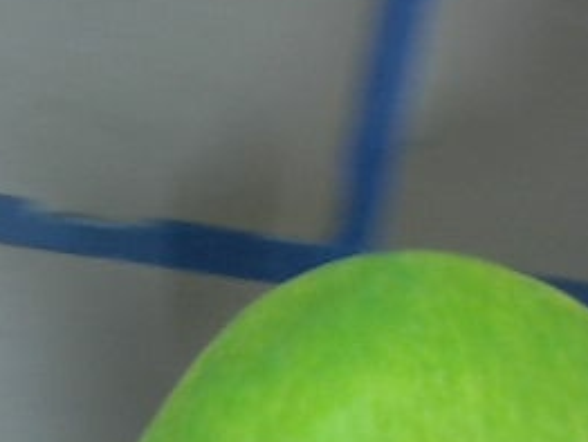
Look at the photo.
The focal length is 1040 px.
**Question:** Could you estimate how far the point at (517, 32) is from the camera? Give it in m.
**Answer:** 0.195 meters.

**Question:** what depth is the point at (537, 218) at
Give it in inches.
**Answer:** 8.1 inches.

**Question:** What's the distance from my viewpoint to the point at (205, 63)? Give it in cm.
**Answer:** 19.7 centimeters.

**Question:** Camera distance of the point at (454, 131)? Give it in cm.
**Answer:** 20.1 centimeters.

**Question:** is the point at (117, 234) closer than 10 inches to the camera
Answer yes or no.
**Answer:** Yes.

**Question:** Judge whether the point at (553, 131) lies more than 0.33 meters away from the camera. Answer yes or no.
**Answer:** No.

